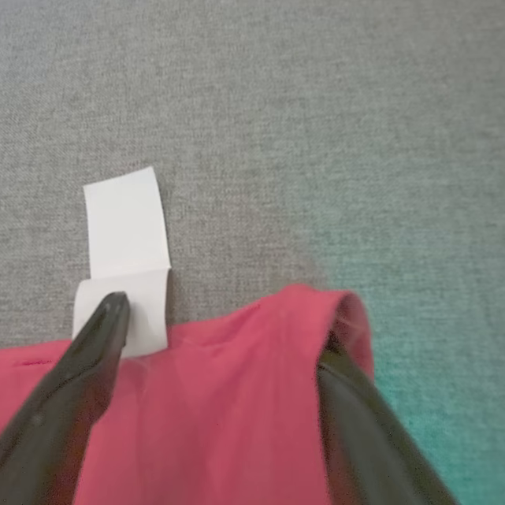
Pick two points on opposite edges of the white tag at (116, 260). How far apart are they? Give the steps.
True size ≈ 2.7 cm
Opposite edges: (88, 259), (170, 263)
Apparent size = √((170 − 88)² + (263 − 259)²) = 82 px
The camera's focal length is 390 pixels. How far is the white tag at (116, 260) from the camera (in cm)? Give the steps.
Distance = focal length × true size / apparent size = 390 × 2.7 / 82 = 12.8 cm
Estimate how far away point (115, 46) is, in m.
0.152
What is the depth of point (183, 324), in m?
0.109
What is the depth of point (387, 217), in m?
0.109
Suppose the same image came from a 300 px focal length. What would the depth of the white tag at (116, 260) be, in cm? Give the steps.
Distance = focal length × true size / apparent size = 300 × 2.7 / 82 = 9.9 cm
